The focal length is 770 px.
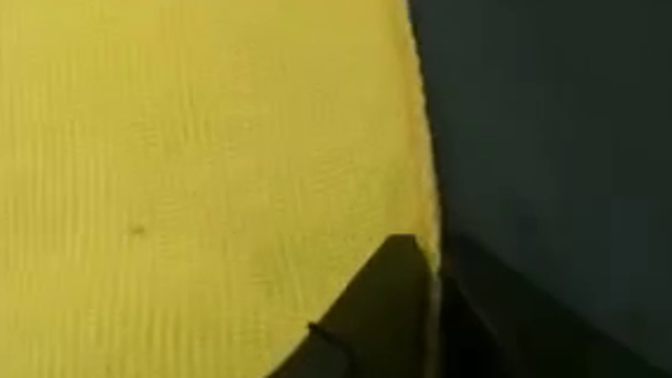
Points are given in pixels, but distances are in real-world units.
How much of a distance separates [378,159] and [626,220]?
0.134 ft

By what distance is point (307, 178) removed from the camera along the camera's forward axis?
0.417 feet

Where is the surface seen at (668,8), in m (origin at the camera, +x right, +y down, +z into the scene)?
(0.057, -0.031, 0.128)

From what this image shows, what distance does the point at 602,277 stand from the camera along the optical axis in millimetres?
120

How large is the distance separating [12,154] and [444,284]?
0.265ft

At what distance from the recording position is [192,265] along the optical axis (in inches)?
4.90

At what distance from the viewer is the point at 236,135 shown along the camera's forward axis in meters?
0.129

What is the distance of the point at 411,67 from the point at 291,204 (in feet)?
0.103

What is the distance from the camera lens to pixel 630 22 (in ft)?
0.418

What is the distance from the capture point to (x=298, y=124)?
12.9 cm

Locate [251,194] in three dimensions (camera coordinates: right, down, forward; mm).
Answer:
(-14, 1, 127)

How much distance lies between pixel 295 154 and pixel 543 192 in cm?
4.1

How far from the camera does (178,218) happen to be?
0.415ft

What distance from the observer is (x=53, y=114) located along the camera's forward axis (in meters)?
0.132

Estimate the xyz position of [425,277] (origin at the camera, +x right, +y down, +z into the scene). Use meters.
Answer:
(0.011, 0.010, 0.091)

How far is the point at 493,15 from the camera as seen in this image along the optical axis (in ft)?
0.430

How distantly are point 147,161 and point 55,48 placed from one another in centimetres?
2.8

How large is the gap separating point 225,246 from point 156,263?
1.1 cm
